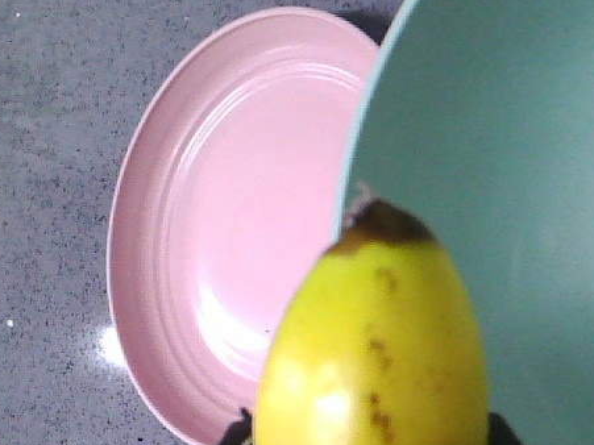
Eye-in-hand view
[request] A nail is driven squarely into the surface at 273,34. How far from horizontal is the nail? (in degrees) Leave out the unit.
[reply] 52
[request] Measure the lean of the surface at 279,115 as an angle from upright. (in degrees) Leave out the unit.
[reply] 77
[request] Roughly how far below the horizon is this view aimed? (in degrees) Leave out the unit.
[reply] 46
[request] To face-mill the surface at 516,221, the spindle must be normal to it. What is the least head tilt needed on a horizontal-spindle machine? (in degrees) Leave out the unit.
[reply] 42
